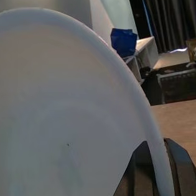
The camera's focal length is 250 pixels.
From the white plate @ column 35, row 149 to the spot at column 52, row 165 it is 0.015 meters.
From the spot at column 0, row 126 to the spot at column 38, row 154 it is 0.028 meters.
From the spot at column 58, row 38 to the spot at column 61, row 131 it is 0.052 meters.
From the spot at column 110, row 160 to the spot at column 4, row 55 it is 0.071 meters.
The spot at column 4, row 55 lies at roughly 0.128 meters from the camera.
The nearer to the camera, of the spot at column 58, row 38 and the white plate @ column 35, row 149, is the spot at column 58, row 38.
